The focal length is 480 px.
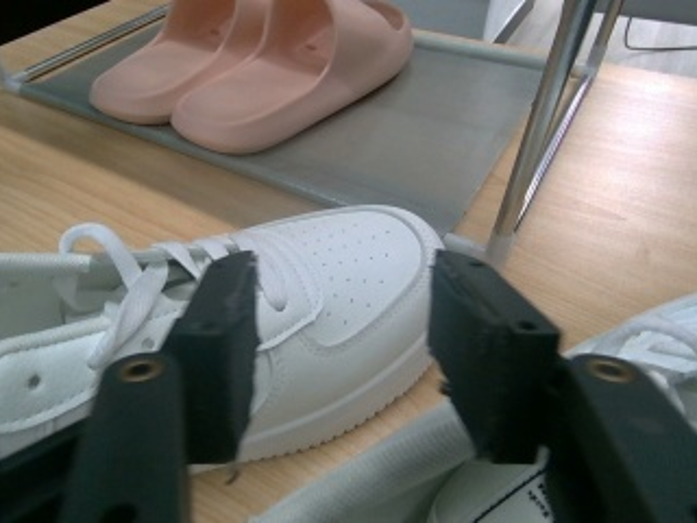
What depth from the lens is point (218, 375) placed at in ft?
0.238

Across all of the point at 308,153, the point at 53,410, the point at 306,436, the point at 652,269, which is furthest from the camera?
the point at 308,153

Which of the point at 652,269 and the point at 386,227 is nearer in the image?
the point at 386,227

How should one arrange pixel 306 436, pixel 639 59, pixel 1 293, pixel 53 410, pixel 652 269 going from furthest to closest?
pixel 639 59, pixel 652 269, pixel 306 436, pixel 1 293, pixel 53 410

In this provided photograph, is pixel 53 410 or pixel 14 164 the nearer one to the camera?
pixel 53 410

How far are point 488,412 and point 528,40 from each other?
2.194 m

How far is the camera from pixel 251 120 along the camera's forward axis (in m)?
0.329

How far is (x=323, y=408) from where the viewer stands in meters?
0.186

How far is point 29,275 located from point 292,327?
9.1 centimetres

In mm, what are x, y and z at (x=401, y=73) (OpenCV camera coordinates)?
(47, -170, 432)

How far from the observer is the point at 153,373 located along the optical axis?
0.065m

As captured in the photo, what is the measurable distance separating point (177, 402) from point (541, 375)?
55 mm

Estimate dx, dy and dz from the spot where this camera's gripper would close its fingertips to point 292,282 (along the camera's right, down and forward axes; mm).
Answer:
(-19, 1, 66)

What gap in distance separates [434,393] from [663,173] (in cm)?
23.7

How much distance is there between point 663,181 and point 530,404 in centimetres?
31.6

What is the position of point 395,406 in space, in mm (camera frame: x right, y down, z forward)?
(21, 66, 219)

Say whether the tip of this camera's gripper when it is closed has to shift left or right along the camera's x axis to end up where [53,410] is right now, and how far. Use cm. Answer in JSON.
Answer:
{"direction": "left", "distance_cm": 7.7}

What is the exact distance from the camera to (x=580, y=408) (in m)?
0.068

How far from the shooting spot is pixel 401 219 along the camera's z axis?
22.0 cm

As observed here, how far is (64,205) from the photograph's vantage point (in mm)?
315

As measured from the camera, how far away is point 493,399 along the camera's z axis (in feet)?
0.258

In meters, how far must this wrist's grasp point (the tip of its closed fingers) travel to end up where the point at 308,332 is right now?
0.064

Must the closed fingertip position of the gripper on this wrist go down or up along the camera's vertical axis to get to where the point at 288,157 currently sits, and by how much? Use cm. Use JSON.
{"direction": "up", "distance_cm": 8.2}

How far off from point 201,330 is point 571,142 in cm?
35.5

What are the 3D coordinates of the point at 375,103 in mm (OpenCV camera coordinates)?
(22, -131, 396)

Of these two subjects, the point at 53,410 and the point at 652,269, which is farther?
the point at 652,269

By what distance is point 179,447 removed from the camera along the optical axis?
0.053 m
